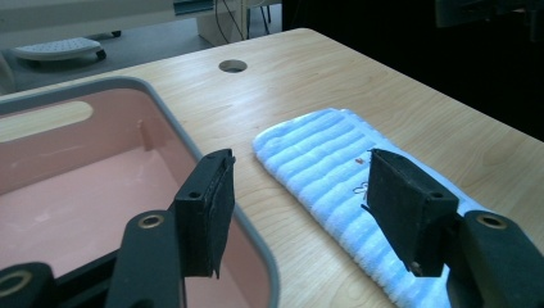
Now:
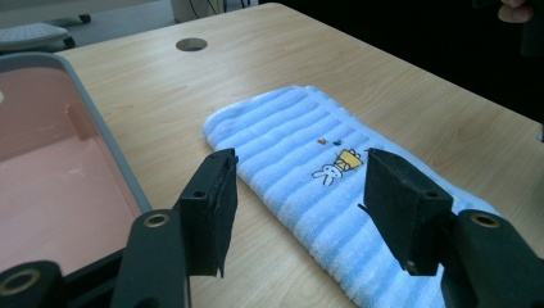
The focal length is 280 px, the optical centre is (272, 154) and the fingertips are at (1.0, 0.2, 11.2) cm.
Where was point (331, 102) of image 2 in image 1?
[365, 124]
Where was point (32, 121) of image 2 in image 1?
[109, 133]
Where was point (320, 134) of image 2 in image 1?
[357, 153]
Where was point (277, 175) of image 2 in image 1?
[323, 189]
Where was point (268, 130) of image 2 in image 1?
[311, 148]
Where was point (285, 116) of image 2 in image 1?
[325, 136]
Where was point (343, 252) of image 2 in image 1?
[386, 260]
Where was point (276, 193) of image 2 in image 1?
[323, 205]
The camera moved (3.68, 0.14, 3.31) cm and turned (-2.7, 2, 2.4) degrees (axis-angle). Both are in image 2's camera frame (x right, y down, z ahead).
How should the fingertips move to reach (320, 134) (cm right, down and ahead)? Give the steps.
Match in image 1: (357, 153)
Lens distortion: small
Corrected for the turn = (357, 153) rotated by (2.7, -2, -2.4) degrees = (346, 137)
Shift in x = 346 - 320 = 26 px
Pixels from centre = 346 - 272 = 74 px
Depth = (focal length × move right - pixels from centre × move ahead) / shift = (280 × 3.68 - 74 × 3.31) / 26 = (1030.4 - 244.94) / 26 = 785.46 / 26 = 30.2 cm
Right of the camera = (x - centre x) × depth / focal length = (320 - 272) × 30.2 / 280 = 5.2 cm
Down from the camera = (y - centre y) × depth / focal length = (134 - 154) × 30.2 / 280 = -2.2 cm
From the fingertips = (right, down, depth) - fingertips = (5.2, -2.2, 30.2) - (1.0, 0.2, 11.2) = (4.2, -2.4, 19.0) cm
Would the fingertips close on that exact spot? no
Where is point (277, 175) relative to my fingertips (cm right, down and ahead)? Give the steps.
Match in image 1: (323, 189)
Lens distortion: small
Corrected for the turn = (323, 189) rotated by (2.7, -2, -2.4) degrees = (314, 174)
Shift in x = 314 - 277 = 37 px
Pixels from centre = 314 - 272 = 42 px
Depth = (focal length × move right - pixels from centre × move ahead) / shift = (280 × 3.68 - 42 × 3.31) / 37 = (1030.4 - 139.02) / 37 = 891.38 / 37 = 24.1 cm
Right of the camera = (x - centre x) × depth / focal length = (277 - 272) × 24.1 / 280 = 0.4 cm
Down from the camera = (y - centre y) × depth / focal length = (175 - 154) × 24.1 / 280 = 1.8 cm
From the fingertips = (right, down, depth) - fingertips = (0.4, 1.8, 24.1) - (1.0, 0.2, 11.2) = (-0.6, 1.6, 12.9) cm
Would the fingertips close on that exact spot? no
